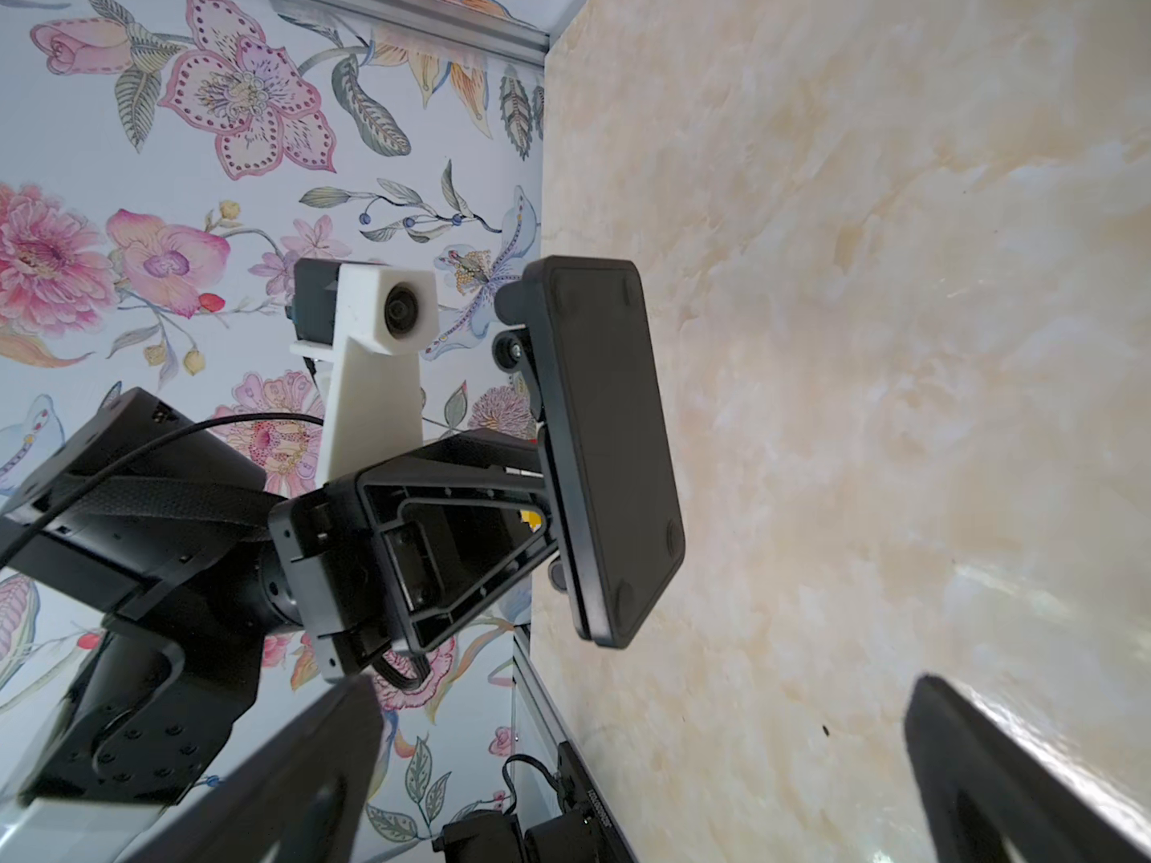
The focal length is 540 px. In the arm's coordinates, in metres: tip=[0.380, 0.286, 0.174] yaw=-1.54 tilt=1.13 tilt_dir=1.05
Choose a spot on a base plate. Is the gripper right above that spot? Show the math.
Base plate: pixel (608, 445)
Where the gripper would land: (1087, 589)
Offset right in the picture ≈ -0.057 m
Offset up in the picture ≈ 0.043 m
Picture right, in the arm's axes = (cos(yaw), sin(yaw)) = (cos(-1.54), sin(-1.54)) = (0.031, -1.000)
Picture up, in the arm's axes = (-sin(yaw), cos(yaw)) = (1.000, 0.031)
Move = offset right * picture right + offset up * picture up = -0.057 * (0.031, -1.000) + 0.043 * (1.000, 0.031) = (0.041, 0.058) m
Target = tip + move = (0.380, 0.286) + (0.041, 0.058) = (0.421, 0.344) m
Distance to move = sqrt(0.041^2 + 0.058^2) = 0.071 m
Lined up (within 0.02 m)? 0.071 >= 0.02, so no
